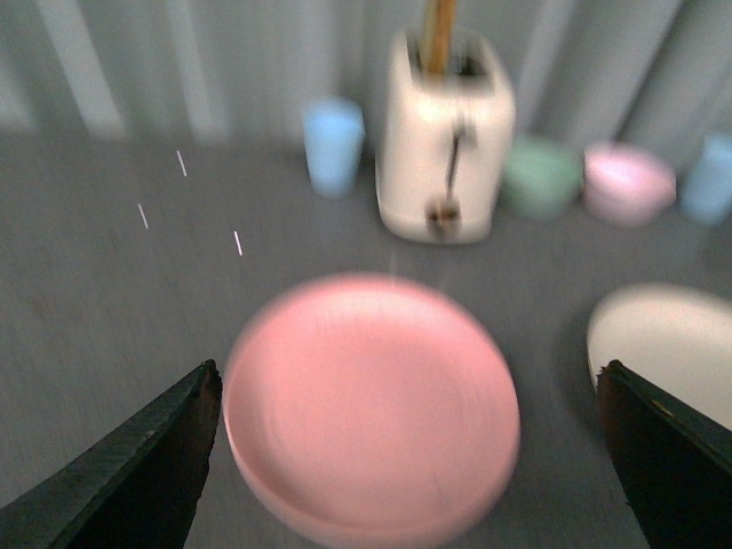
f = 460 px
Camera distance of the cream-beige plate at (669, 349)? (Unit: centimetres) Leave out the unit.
43.6
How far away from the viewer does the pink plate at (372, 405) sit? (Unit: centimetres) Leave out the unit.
37.0
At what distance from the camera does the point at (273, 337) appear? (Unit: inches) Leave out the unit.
15.8
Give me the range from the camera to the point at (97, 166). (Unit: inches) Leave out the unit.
23.7
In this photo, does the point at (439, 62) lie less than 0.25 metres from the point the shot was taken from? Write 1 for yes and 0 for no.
0
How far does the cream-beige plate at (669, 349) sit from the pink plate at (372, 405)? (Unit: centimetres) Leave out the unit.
29.7
